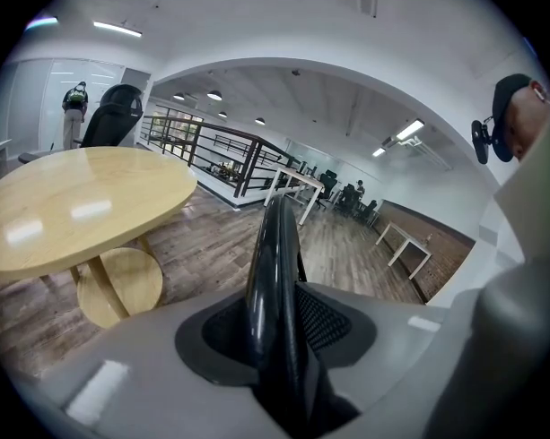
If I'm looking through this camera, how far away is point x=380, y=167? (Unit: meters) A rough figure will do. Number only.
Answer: 4.5
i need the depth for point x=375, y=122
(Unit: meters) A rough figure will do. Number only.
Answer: 3.2
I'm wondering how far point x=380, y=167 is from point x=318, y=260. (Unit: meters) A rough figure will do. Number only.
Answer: 5.5
